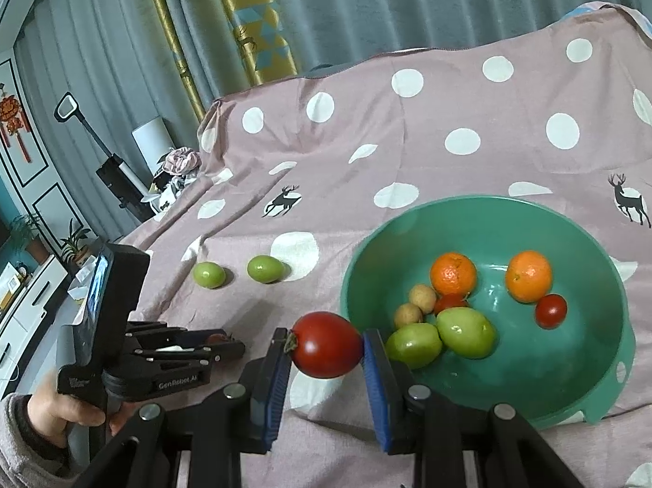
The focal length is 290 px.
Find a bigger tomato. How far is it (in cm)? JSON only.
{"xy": [326, 344], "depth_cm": 10.5}
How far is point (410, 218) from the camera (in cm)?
24.3
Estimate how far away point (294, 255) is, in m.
0.35
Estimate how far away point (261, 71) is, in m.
0.88
